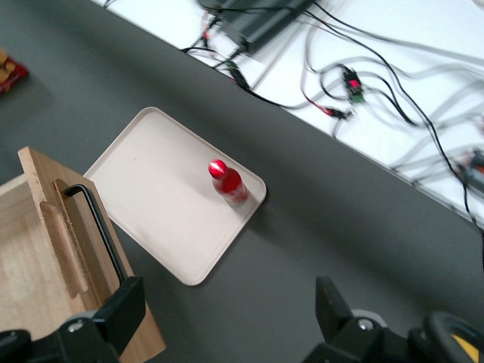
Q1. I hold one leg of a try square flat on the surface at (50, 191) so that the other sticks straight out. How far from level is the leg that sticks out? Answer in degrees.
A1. 5

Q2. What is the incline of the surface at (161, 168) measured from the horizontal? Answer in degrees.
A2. 1

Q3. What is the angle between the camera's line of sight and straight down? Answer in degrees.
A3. 18

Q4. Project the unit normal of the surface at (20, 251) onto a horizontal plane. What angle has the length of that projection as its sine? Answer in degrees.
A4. 5

